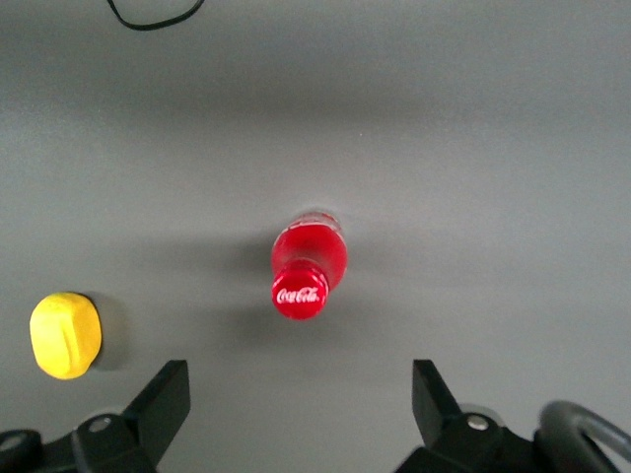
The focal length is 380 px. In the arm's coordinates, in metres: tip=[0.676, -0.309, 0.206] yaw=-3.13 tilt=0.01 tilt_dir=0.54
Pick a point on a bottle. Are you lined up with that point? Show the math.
Bottle: pixel (308, 267)
Going straight down, the gripper lands at: (313, 263)
Error right in the picture ≈ 0.004 m
Error up in the picture ≈ 0.035 m
Picture right, in the arm's axes = (cos(yaw), sin(yaw)) = (cos(-3.13), sin(-3.13)) = (-1.000, -0.012)
Picture up, in the arm's axes = (-sin(yaw), cos(yaw)) = (0.012, -1.000)
Move = error right · picture right + error up · picture up = 0.004 · (-1.000, -0.012) + 0.035 · (0.012, -1.000) = (-0.004, -0.035) m
Goal = tip + move = (0.676, -0.309) + (-0.004, -0.035) = (0.672, -0.344) m
Length of the move = √((-0.004)² + (-0.035)²) = 0.035 m
Lined up (within 0.02 m)? 0.035 ≥ 0.02, so no
